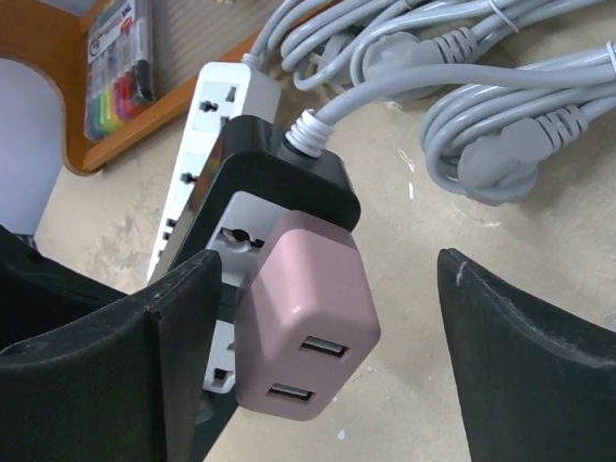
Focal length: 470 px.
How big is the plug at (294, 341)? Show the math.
True span ≈ 5.6 cm
Endpoints: (257, 411), (351, 237)
Span in pixels = √((351 - 257)² + (411 - 237)²) = 198 px
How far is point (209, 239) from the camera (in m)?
0.148
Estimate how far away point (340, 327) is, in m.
0.119
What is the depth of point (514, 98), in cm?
20.6
